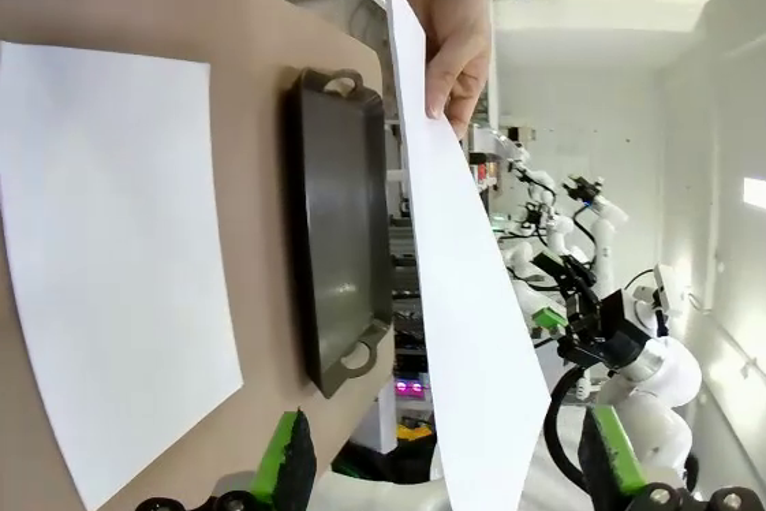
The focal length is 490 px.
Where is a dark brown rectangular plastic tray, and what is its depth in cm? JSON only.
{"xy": [335, 130], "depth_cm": 63.6}
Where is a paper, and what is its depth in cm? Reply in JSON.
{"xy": [107, 198], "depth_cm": 27.5}
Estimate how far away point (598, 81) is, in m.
4.54
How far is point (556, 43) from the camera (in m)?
4.22
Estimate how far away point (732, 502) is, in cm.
8.3
